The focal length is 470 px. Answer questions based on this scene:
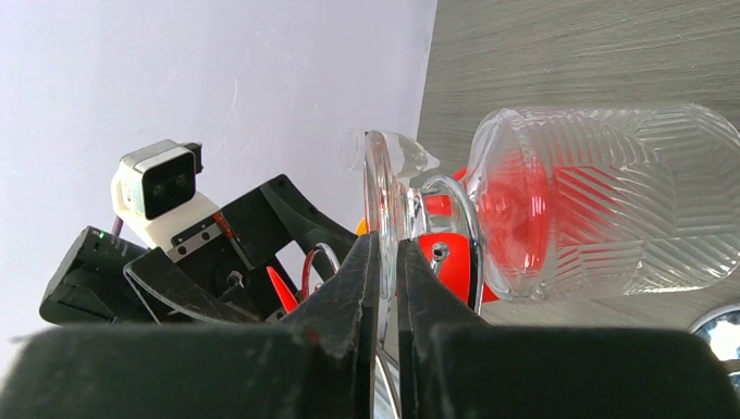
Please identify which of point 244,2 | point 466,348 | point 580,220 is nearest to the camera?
point 466,348

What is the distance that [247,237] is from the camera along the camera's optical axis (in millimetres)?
351

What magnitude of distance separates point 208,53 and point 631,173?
0.708 m

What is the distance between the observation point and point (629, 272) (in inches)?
5.41

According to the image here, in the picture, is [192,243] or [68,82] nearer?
[192,243]

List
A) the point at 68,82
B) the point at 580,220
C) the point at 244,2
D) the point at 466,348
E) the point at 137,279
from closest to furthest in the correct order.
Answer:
the point at 466,348
the point at 580,220
the point at 137,279
the point at 68,82
the point at 244,2

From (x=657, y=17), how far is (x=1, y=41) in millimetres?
770

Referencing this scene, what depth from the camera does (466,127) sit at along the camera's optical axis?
2.265ft

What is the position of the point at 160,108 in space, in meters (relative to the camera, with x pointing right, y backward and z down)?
(-0.308, -0.707, -0.150)

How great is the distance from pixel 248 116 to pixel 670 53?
0.587 metres

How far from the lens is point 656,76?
1.406ft

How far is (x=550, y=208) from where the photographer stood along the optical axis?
5.18 inches

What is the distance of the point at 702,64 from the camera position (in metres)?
0.391

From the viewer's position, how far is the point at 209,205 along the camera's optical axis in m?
0.353

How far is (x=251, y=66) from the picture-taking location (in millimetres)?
751

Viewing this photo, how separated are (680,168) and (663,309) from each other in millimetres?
341

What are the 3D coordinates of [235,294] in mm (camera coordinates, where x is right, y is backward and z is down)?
(-92, -332, 58)

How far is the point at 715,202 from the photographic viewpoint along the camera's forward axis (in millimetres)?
132

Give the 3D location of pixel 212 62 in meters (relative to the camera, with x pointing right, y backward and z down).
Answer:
(-0.240, -0.727, -0.225)

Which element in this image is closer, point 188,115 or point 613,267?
point 613,267

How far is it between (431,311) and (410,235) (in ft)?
0.169

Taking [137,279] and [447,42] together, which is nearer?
[137,279]

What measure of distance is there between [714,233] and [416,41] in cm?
80.2
